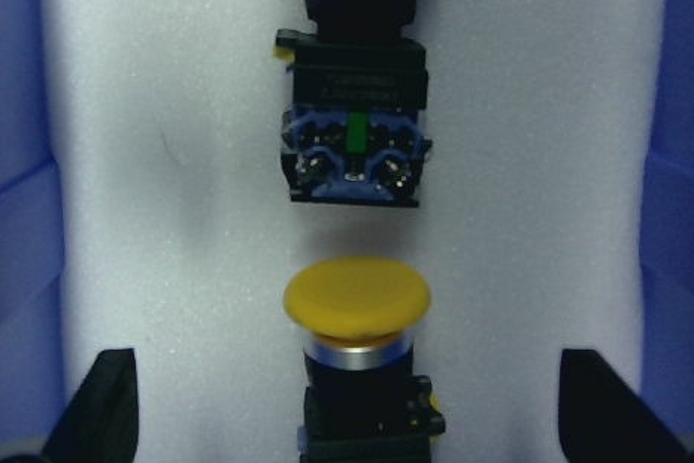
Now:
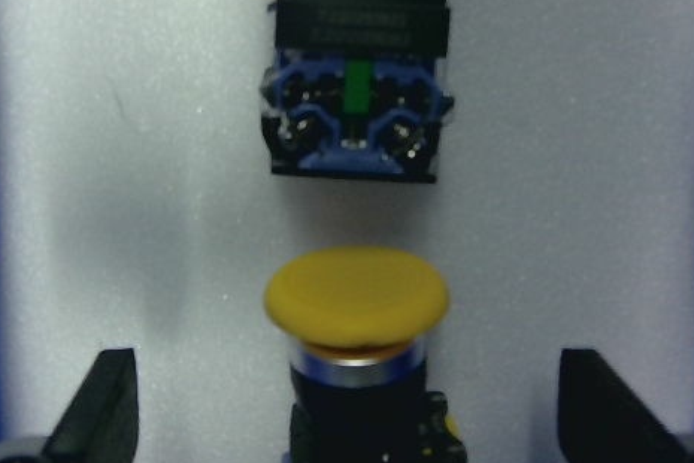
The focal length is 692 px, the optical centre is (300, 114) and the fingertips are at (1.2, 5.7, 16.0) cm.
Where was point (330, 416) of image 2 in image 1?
[336, 393]
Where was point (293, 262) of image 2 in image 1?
[305, 270]
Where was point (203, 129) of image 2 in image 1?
[233, 161]
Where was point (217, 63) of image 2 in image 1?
[243, 108]
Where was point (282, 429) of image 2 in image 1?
[298, 408]
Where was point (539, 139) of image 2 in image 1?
[505, 167]
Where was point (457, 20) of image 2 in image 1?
[437, 72]
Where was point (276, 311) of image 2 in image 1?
[292, 309]
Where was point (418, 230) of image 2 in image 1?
[407, 243]
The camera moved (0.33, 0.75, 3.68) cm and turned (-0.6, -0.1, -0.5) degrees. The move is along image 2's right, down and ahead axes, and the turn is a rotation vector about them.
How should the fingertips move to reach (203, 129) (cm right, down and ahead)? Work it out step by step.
Match in image 1: (233, 161)
Lens distortion: small
With the camera's turn undone = (233, 161) rotated by (0.6, 0.1, 0.5) degrees = (234, 153)
Shift in x = 234 - 203 = 31 px
Pixels from centre = 234 - 300 = -66 px
Depth = (focal length * move right - pixels from centre * move ahead) / shift = (692 * 0.33 - (-66) * 3.68) / 31 = (228.36 - (-242.88)) / 31 = 471.24 / 31 = 15.2 cm
Right of the camera = (x - centre x) * depth / focal length = (203 - 300) * 15.2 / 692 = -2.1 cm
Down from the camera = (y - centre y) * depth / focal length = (129 - 114) * 15.2 / 692 = 0.3 cm
Offset = (right, down, depth) - fingertips = (-2.1, 0.3, 15.2) - (1.2, 5.7, 16.0) = (-3.3, -5.4, -0.8) cm
If I closed now, would that point be between the fingertips? no
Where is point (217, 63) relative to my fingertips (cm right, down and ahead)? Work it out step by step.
Match in image 1: (243, 108)
Lens distortion: small
With the camera's turn undone = (243, 108) rotated by (0.6, 0.1, 0.5) degrees = (244, 100)
Shift in y = 100 - 63 = 37 px
Pixels from centre = 100 - 114 = -14 px
Depth = (focal length * move down - pixels from centre * move ahead) / shift = (692 * 0.75 - (-14) * 3.68) / 37 = (519 - (-51.52)) / 37 = 570.52 / 37 = 15.4 cm
Right of the camera = (x - centre x) * depth / focal length = (217 - 300) * 15.4 / 692 = -1.8 cm
Down from the camera = (y - centre y) * depth / focal length = (63 - 114) * 15.4 / 692 = -1.1 cm
Offset = (right, down, depth) - fingertips = (-1.8, -1.1, 15.4) - (1.2, 5.7, 16.0) = (-3.0, -6.8, -0.6) cm
If I closed now, would that point be between the fingertips? no
